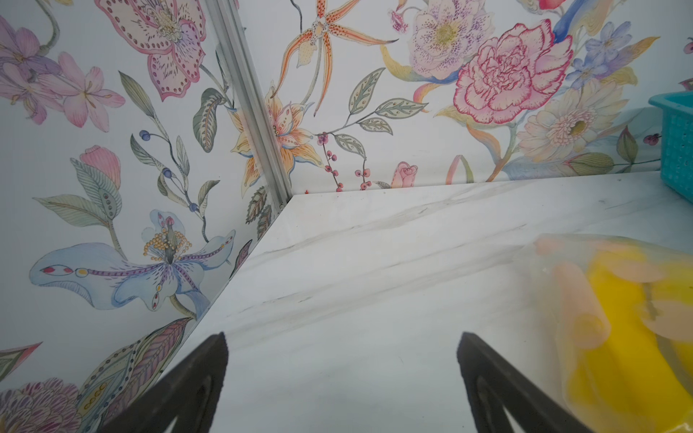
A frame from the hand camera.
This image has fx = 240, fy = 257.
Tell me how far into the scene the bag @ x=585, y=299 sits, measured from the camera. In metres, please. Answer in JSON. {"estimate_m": 0.149}
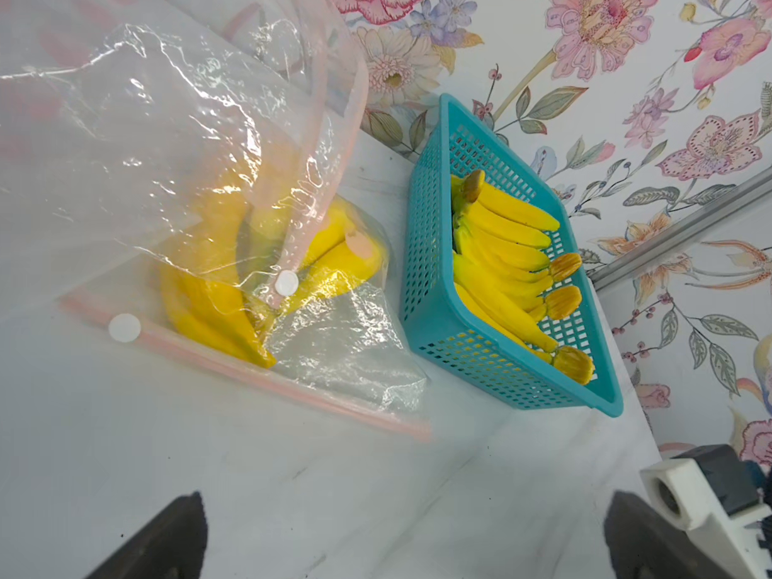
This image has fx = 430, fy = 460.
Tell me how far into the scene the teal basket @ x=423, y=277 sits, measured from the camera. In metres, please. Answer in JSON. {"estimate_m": 0.408}
